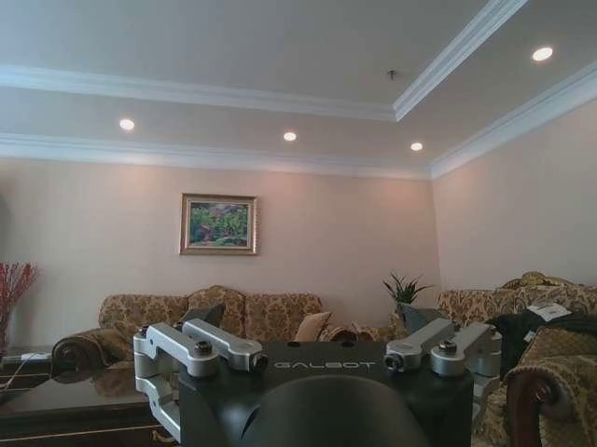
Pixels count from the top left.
1. 4.8 ft: is point 386,80 farther than that from the camera? Write 1 for yes and 0 for no.
1
2. Which is closer: point 213,105, point 23,23?
Point 23,23 is closest.
3. Estimate the distance from the camera to point 395,54.
About 8.5 ft from the camera.
4. I want to know how far point 553,168 is from the camera.
9.4 ft.
5. how far point 553,168 from point 245,183
Around 9.2 ft.
6. From point 23,23, how far is point 213,105?
Close to 4.2 ft.
